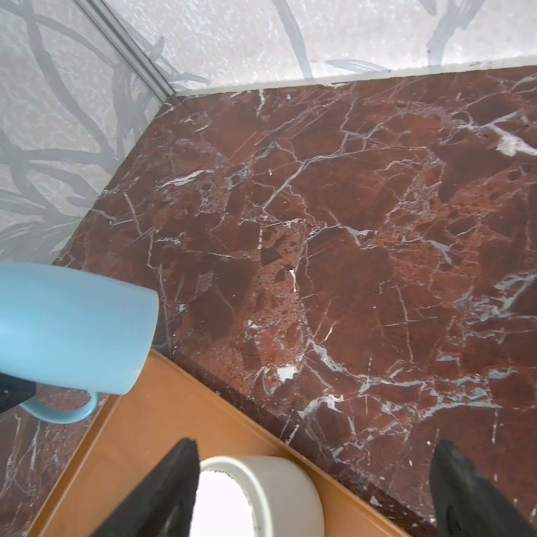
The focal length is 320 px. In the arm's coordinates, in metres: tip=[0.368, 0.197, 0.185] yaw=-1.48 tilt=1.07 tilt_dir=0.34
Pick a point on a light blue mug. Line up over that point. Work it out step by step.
Light blue mug: pixel (55, 325)
Spot straight below the gripper: (408, 469)
Error right in the image ≈ -0.195 m
Error up in the image ≈ 0.079 m
Image right, in the arm's axes = (cos(yaw), sin(yaw)) = (cos(-1.48), sin(-1.48)) = (0.091, -0.996)
Image up, in the arm's axes = (-sin(yaw), cos(yaw)) = (0.996, 0.091)
Move = error right × image right + error up × image up = -0.195 × (0.091, -0.996) + 0.079 × (0.996, 0.091) = (0.061, 0.201) m
New position = tip + move = (0.368, 0.197) + (0.061, 0.201) = (0.429, 0.398) m
Length of the move = √(0.061² + 0.201²) = 0.210 m
Lined up before the move (within 0.02 m)? 0.210 ≥ 0.02, so no
